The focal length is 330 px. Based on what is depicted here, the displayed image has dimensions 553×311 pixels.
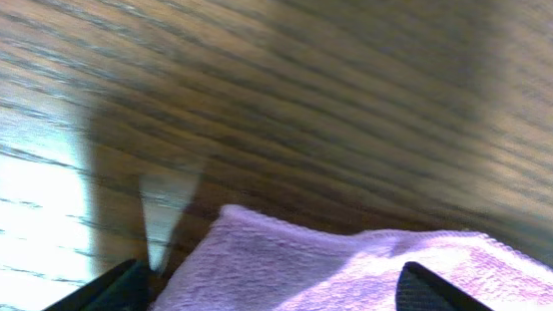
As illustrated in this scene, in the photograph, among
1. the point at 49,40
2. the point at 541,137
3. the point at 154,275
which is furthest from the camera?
the point at 541,137

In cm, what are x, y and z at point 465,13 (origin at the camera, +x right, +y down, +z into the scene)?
(5.9, -4.4, 10.2)

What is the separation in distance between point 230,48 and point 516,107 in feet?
0.34

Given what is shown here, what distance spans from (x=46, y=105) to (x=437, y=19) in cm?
11.2

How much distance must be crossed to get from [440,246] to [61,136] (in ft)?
0.42

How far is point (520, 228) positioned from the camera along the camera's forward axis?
5.24 inches

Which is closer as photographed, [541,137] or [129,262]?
[129,262]

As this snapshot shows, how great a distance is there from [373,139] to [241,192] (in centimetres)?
4.6

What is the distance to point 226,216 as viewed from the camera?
0.321 feet

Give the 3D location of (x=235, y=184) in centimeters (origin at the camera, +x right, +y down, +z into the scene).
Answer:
(-1.2, 0.9, 9.7)

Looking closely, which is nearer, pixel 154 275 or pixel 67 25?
pixel 67 25

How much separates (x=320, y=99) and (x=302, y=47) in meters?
0.02

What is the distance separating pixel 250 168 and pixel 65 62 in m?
0.06

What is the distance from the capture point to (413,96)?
105 mm

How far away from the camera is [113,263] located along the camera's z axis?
0.09 metres

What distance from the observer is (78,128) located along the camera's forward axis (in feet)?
0.27

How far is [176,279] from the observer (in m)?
0.10

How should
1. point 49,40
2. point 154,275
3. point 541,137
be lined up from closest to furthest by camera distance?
point 49,40, point 154,275, point 541,137

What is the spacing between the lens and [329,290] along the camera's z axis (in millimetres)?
111

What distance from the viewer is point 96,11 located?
0.253ft

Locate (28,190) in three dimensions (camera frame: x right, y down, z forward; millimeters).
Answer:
(-65, 9, 83)

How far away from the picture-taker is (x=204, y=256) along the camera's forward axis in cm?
9.7

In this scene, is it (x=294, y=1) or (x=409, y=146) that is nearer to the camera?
(x=294, y=1)
